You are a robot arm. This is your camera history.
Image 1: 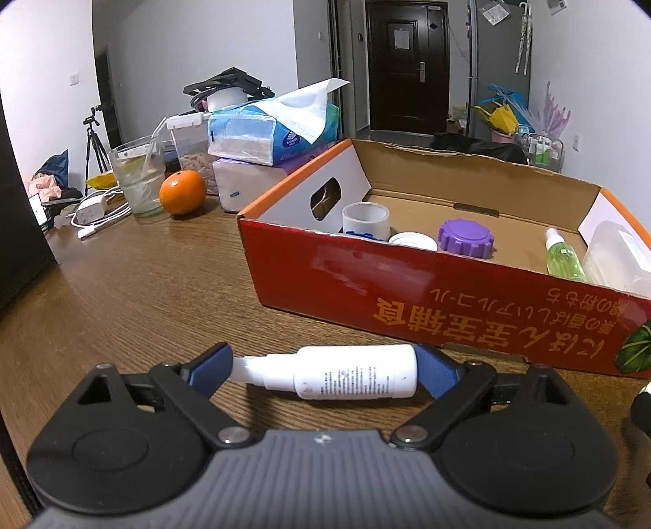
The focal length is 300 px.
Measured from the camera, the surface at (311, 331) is 20.0 centimetres away.
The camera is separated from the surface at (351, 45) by 306.7 centimetres.
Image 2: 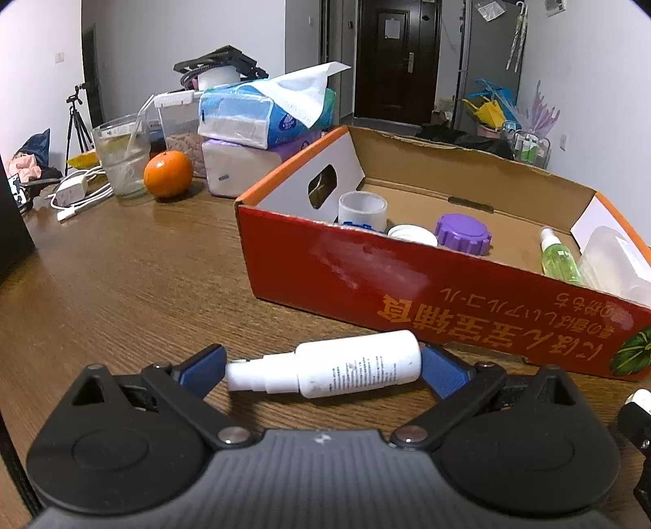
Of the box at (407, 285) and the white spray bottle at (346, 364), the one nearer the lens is the white spray bottle.
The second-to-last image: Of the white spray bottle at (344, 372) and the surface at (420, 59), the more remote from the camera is the surface at (420, 59).
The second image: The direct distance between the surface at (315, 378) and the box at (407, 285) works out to 6.6 centimetres.
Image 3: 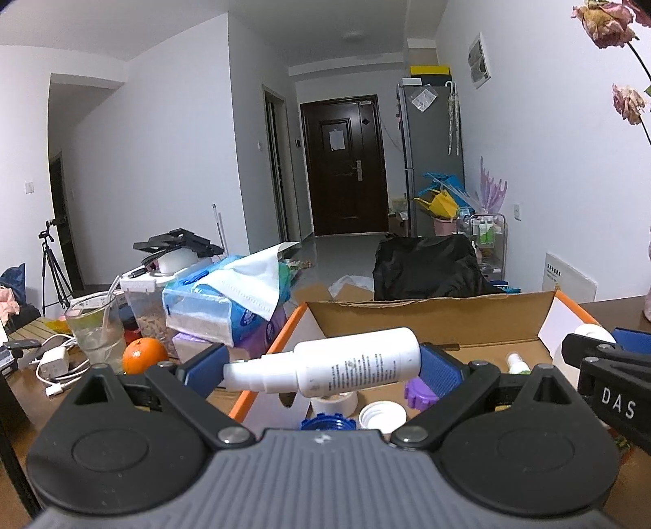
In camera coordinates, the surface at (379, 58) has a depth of 357.3 centimetres.
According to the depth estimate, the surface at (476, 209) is 198.2 centimetres from the camera.
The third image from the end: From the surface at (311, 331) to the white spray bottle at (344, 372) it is 6.4 centimetres.
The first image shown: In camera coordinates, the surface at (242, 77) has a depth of 33.0 centimetres.
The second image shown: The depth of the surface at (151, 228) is 28.5 centimetres.
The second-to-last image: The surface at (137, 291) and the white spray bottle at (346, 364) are 17.9 centimetres apart.
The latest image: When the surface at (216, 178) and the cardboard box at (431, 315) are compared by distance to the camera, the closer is the cardboard box at (431, 315).
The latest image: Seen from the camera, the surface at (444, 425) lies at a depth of 6.2 centimetres.
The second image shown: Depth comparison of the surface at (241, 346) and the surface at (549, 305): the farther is the surface at (241, 346).
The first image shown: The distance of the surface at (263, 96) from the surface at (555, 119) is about 202.1 centimetres.
